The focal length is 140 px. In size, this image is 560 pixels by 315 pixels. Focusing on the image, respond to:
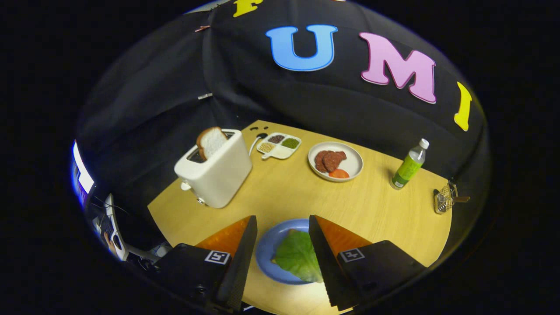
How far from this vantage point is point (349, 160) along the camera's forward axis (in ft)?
1.616

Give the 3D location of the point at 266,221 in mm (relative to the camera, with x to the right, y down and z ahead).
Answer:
(-45, 171, 337)

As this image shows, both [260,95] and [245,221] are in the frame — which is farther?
[260,95]

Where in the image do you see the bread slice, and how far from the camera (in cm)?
[211, 142], 32.4 cm

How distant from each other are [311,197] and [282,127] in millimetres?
470

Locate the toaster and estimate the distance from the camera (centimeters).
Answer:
[215,175], 31.2 centimeters

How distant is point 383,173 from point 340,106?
1.182 feet

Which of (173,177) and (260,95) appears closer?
(260,95)

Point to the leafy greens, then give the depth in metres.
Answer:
(296, 256), 0.228 metres

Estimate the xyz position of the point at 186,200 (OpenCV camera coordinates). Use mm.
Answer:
(-330, 143, 389)

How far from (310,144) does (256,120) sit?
18.14 inches

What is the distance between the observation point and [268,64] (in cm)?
53.1

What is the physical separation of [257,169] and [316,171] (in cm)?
19.6

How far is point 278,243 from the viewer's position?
272 millimetres

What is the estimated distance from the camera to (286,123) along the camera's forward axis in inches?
30.09

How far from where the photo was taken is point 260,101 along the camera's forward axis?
0.738 m

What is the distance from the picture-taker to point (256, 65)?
56.2 centimetres

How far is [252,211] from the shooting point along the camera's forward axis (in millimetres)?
361

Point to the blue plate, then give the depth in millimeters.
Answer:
(265,249), 257 millimeters

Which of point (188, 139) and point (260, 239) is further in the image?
point (188, 139)

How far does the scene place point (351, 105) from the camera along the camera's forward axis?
50.7cm
